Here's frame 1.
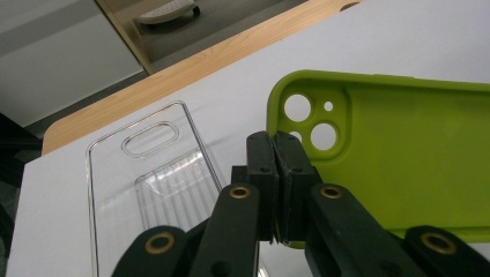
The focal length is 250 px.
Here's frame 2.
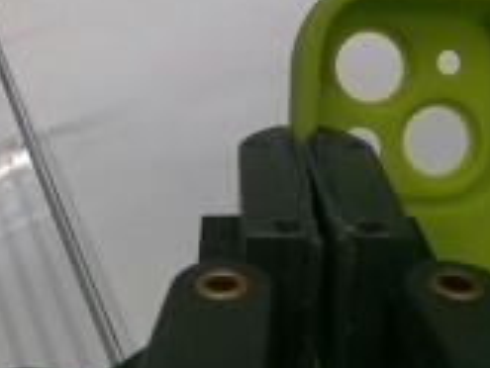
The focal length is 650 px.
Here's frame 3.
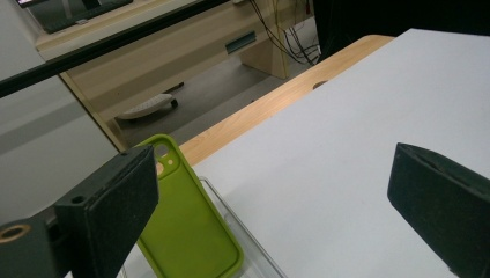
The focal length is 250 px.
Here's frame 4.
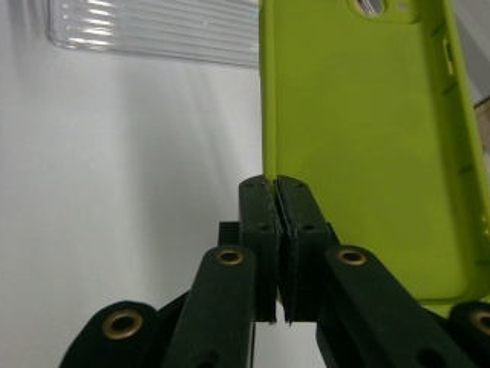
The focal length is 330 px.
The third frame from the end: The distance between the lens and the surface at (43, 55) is 30.4 centimeters.
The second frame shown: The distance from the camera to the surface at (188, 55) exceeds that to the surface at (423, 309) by 23.0 centimeters.
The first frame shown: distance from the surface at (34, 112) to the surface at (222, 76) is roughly 142.9 centimeters
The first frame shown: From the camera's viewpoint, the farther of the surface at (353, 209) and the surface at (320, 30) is the surface at (320, 30).
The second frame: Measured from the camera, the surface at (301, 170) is 9.5 centimeters away.
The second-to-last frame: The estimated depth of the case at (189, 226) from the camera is 24.4 centimeters.
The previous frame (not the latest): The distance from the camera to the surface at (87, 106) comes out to 119.7 centimeters.
